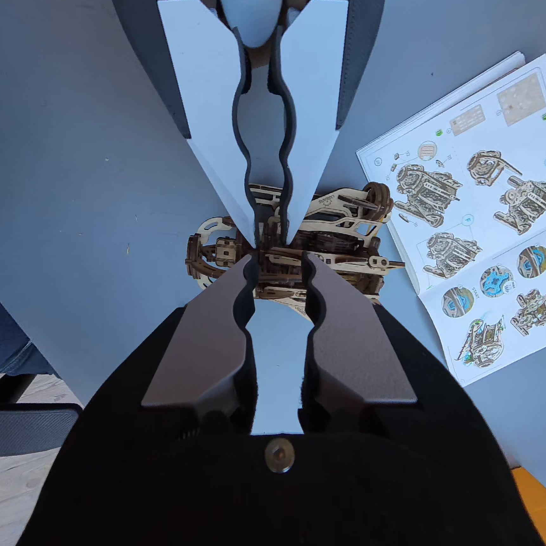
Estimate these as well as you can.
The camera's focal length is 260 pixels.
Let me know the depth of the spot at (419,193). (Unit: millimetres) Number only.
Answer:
222
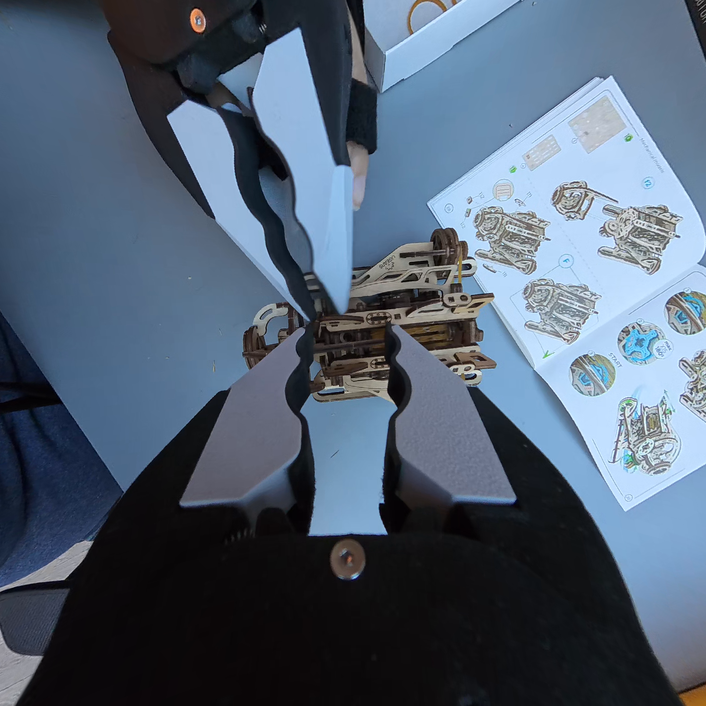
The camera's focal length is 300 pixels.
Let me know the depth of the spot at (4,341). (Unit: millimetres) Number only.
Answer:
236
